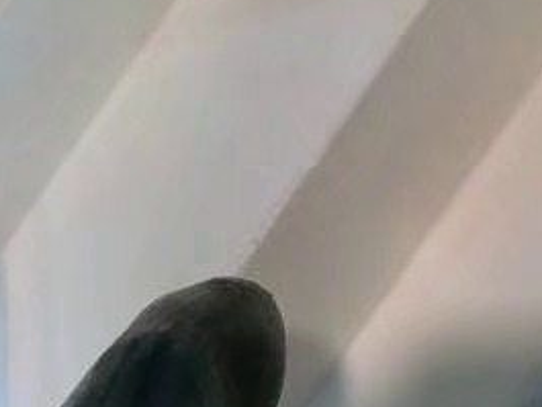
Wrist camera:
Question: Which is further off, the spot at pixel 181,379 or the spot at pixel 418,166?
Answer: spot at pixel 418,166

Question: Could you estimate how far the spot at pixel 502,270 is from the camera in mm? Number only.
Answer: 121

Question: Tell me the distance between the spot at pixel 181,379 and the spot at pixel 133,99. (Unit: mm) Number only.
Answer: 157

